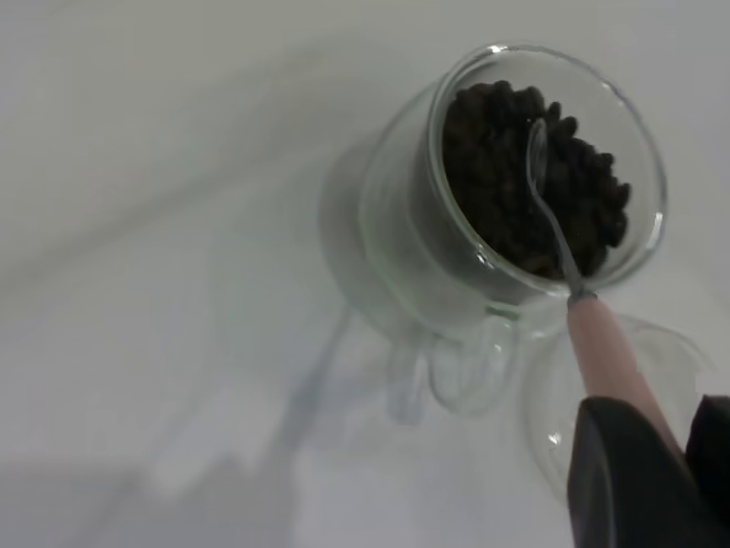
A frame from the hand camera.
What is the distance between the camera and the beans seen at 509,213? Reply in plain English. Its depth is about 25.0 cm.
Need depth of the spot at pixel 109,413 from the camera. Reply in plain English. Approximately 25.6 cm.
Compute the depth of the spot at pixel 635,79 in camera coordinates. Reply in plain English. Roughly 38.9 cm from the viewpoint.
Which one is deeper in the image, the spot at pixel 715,38 or the spot at pixel 146,111? Reply in plain English. The more distant is the spot at pixel 715,38.
Report the depth value at the spot at pixel 336,11. Reply in plain English. Around 34.0 cm.
Give the depth of the spot at pixel 327,214 relative to the camera. Reply in plain English. It's about 30.7 cm away.
